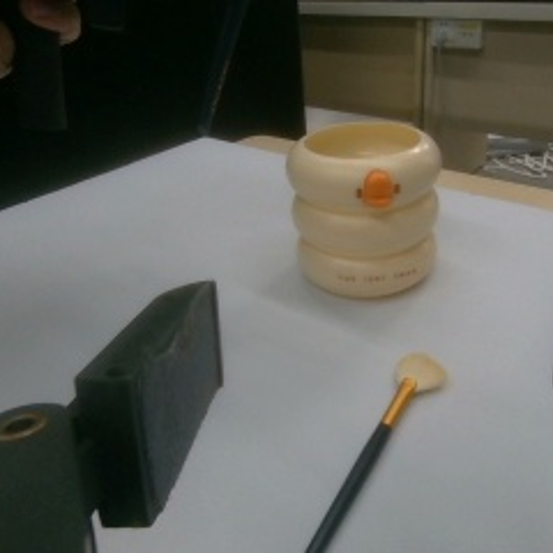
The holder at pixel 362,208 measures 0.094 m across.
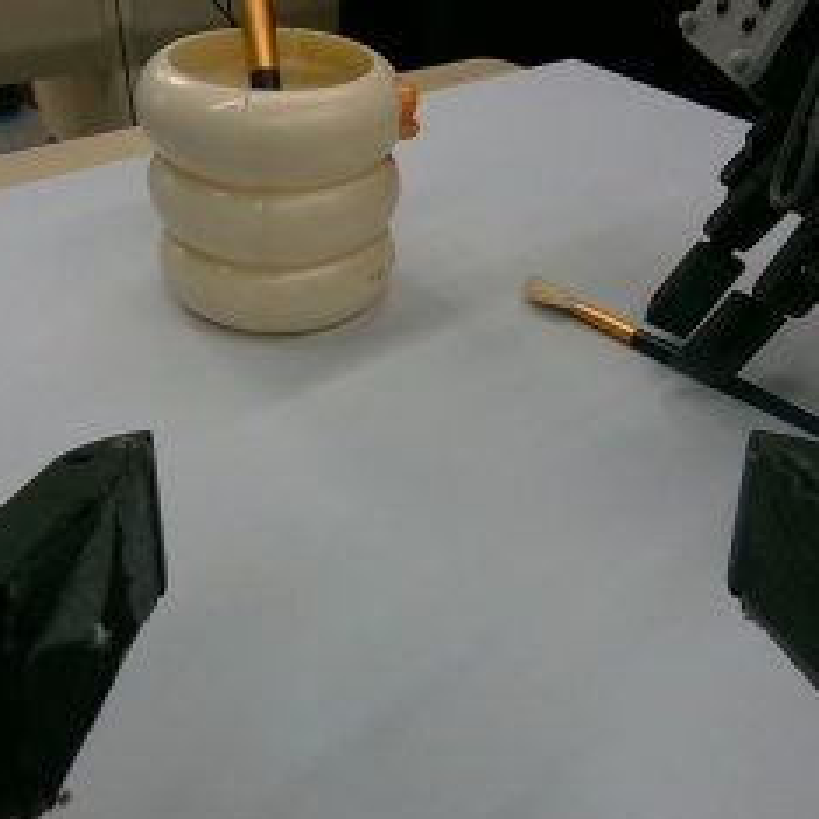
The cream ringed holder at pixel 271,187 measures 0.097 m across.
